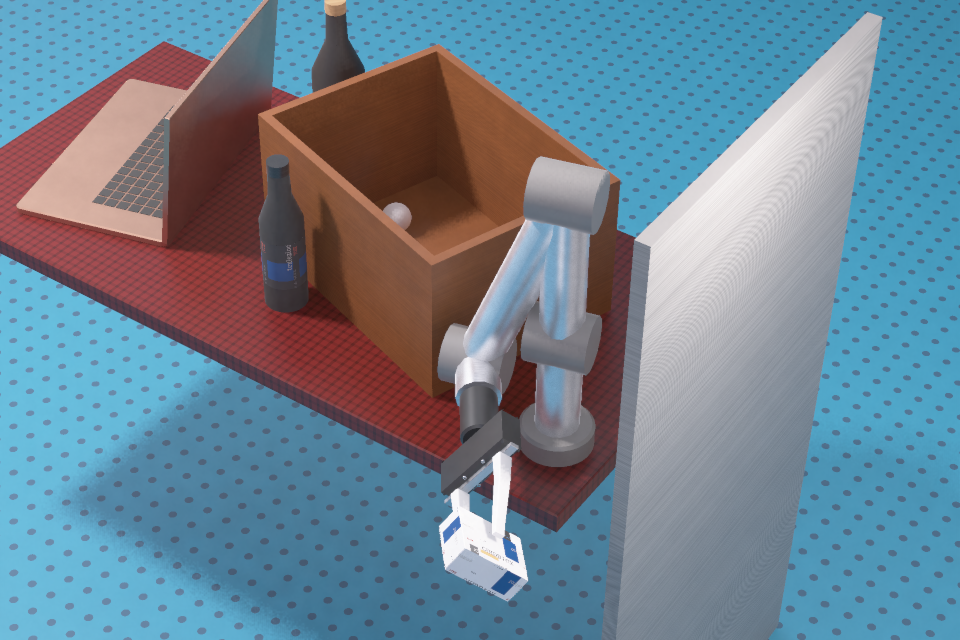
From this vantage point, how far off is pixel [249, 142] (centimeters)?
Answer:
291 cm
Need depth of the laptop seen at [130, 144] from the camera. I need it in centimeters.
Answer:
289 cm
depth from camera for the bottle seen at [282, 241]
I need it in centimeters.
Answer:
253 cm
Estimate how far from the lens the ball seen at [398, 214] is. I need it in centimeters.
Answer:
272 cm
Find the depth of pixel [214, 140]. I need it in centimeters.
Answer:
276 cm
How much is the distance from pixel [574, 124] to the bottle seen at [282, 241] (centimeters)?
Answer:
166 cm
